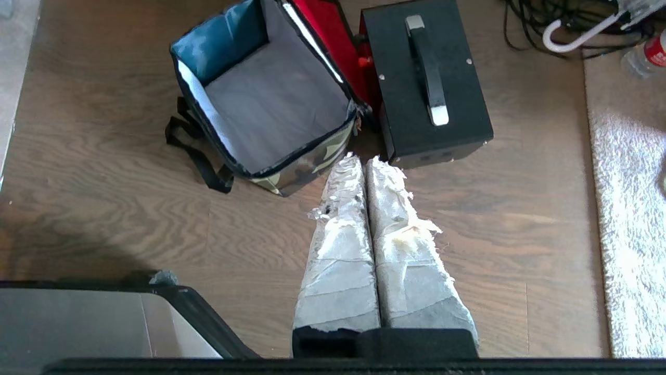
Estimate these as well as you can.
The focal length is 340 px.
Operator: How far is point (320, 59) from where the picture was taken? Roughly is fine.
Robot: 56 cm
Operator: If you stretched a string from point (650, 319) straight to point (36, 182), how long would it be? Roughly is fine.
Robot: 123 cm
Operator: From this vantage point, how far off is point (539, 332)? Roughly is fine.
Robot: 62 cm
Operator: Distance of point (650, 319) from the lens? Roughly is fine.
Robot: 62 cm
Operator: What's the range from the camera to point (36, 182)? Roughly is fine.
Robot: 69 cm
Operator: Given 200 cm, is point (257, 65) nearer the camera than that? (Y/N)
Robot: Y
